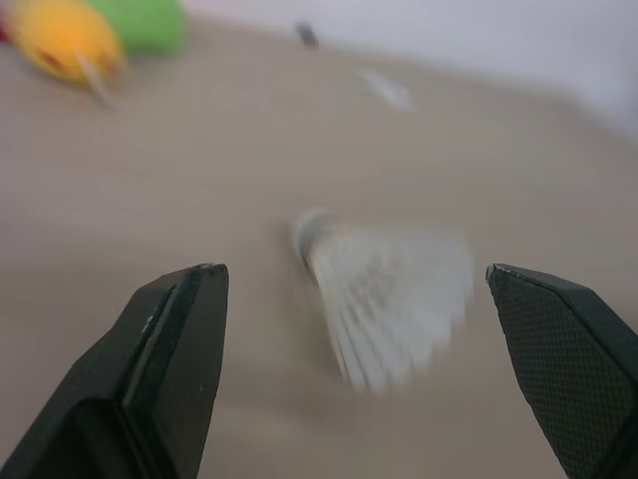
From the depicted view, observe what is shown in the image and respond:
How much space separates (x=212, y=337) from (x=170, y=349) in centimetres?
2.4

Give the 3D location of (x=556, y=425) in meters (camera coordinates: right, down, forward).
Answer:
(0.045, 0.035, 0.074)

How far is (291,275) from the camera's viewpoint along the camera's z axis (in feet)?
0.59

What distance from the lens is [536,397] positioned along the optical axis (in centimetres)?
8.1

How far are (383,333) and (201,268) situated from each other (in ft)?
0.31

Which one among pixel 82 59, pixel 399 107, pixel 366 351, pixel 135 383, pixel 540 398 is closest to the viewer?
pixel 135 383

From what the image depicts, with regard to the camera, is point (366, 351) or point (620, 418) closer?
point (620, 418)

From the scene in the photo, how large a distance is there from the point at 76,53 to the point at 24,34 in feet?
0.11

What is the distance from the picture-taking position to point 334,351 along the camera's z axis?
0.15 m

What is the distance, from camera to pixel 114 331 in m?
0.07

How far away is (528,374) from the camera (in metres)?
0.08

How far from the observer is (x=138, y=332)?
2.53 inches

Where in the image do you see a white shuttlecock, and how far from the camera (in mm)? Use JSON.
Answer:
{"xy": [394, 300], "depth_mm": 174}

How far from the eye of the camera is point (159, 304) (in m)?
0.07

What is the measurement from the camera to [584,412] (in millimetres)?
67

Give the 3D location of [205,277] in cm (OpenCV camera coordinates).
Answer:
(-2.4, 0.8, 8.2)

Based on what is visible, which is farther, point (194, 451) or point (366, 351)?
point (366, 351)
